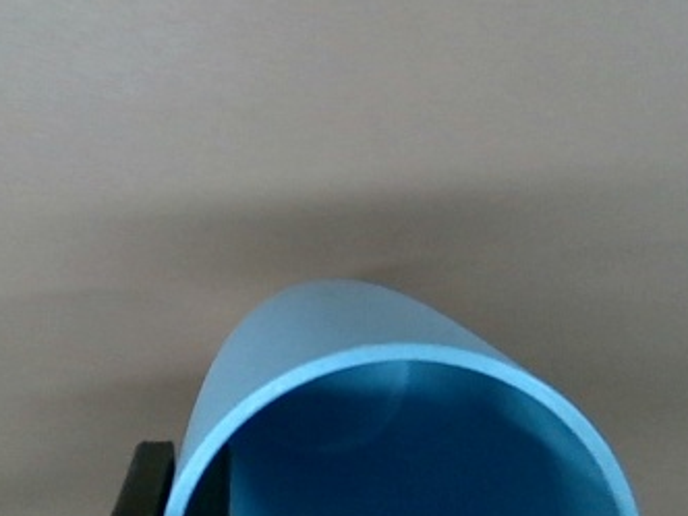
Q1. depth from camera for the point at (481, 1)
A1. Approximately 0.290m.

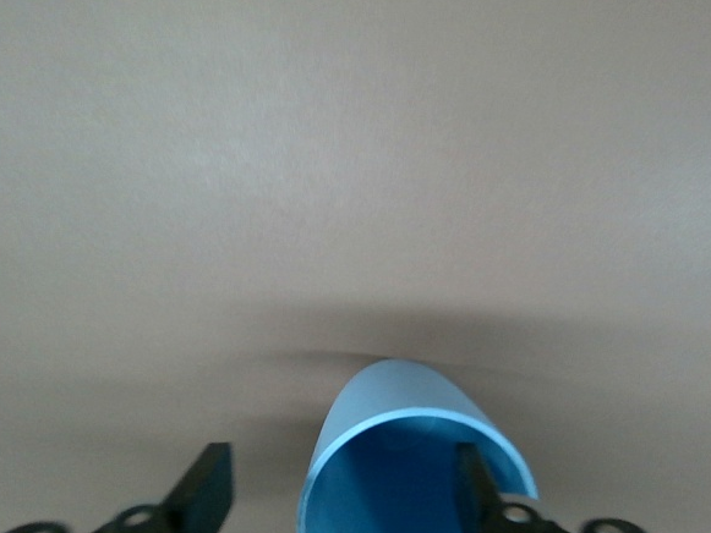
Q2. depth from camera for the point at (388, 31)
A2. Approximately 0.235m.

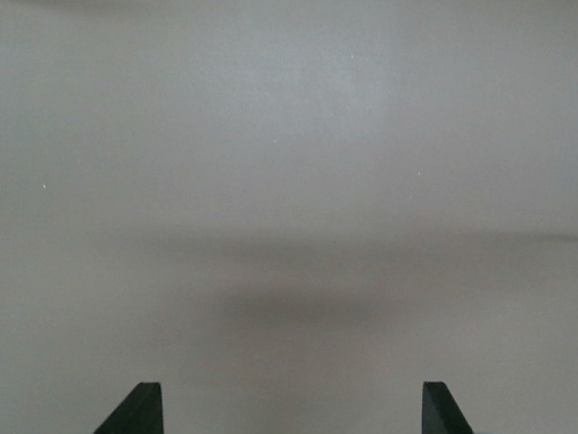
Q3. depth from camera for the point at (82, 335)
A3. Approximately 0.638m.

